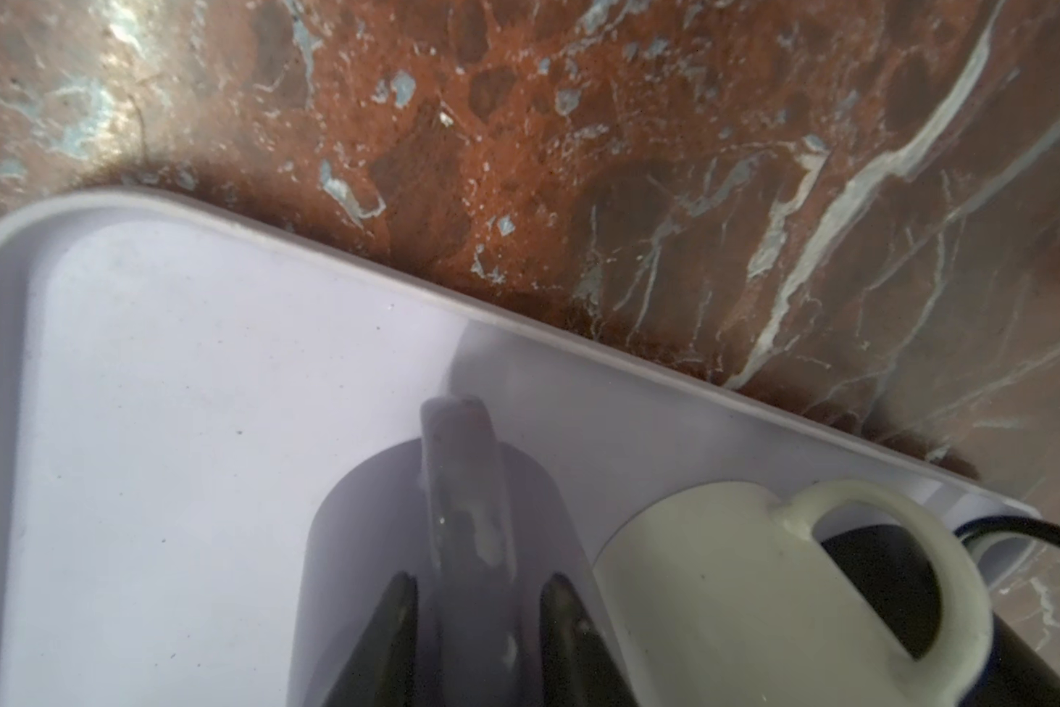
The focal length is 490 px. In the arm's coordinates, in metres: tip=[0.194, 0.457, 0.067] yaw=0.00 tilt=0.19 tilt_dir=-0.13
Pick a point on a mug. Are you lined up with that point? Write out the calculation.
Mug: pixel (762, 655)
Spot straight below the gripper: (431, 406)
Error right in the image ≈ 0.081 m
Error up in the image ≈ -0.047 m
Image right, in the arm's axes = (cos(yaw), sin(yaw)) = (cos(0.00), sin(0.00)) = (1.000, 0.000)
Image up, in the arm's axes = (-sin(yaw), cos(yaw)) = (0.000, 1.000)
Move = error right × image right + error up × image up = 0.081 × (1.000, 0.000) + (-0.047) × (0.000, 1.000) = (0.081, -0.047) m
Target = tip + move = (0.194, 0.457) + (0.081, -0.047) = (0.275, 0.410) m
Distance to move = √(0.081² + (-0.047)²) = 0.094 m
Lined up (within 0.02 m)? 0.094 ≥ 0.02, so no
